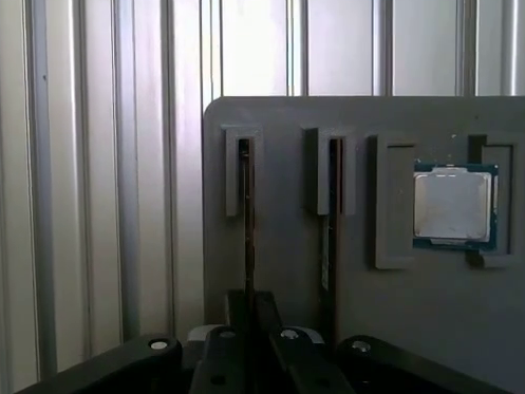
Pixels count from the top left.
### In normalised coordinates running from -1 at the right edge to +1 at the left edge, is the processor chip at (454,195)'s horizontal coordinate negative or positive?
Negative

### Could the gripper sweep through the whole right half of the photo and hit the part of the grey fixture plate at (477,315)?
Yes

